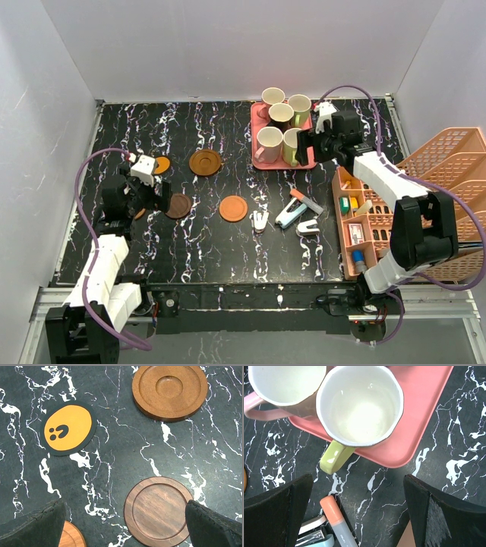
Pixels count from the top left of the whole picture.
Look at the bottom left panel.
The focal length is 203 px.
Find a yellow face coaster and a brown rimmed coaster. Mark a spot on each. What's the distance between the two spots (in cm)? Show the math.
Yellow face coaster: pixel (69, 429), depth ≈ 29.1 cm
Brown rimmed coaster: pixel (169, 390), depth ≈ 29.6 cm
Difference in the image plane ≈ 15.8 cm
Depth difference = 29.6 - 29.1 = 0.5 cm
Straight-line distance = √(difference in the image plane² + depth difference²) = √(15.8² + 0.5²) = 15.8 cm
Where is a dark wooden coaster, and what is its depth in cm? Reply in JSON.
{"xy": [157, 511], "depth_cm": 25.0}
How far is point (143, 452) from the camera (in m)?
0.28
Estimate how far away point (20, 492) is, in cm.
27.2
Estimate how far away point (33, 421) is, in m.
0.30
